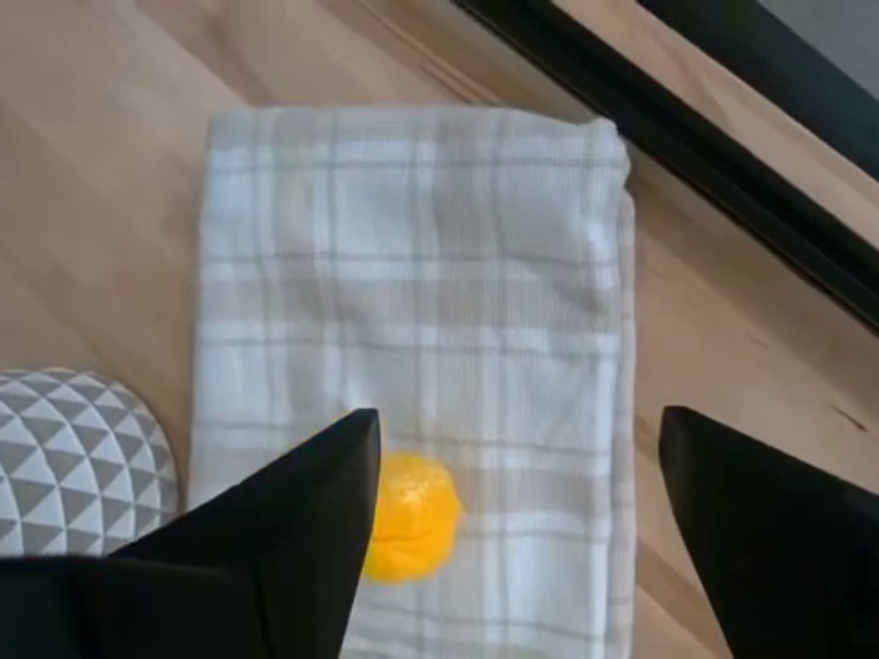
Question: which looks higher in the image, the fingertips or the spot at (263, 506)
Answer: In the image, the fingertips appear higher than the spot at (263, 506).

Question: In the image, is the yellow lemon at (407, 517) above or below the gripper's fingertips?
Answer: In the image, the yellow lemon at (407, 517) is below the gripper's fingertips.

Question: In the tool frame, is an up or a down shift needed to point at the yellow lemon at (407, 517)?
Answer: Go down.

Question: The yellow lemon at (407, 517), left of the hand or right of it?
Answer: left

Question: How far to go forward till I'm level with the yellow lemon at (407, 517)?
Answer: The yellow lemon at (407, 517) is 7.9 cm ahead.

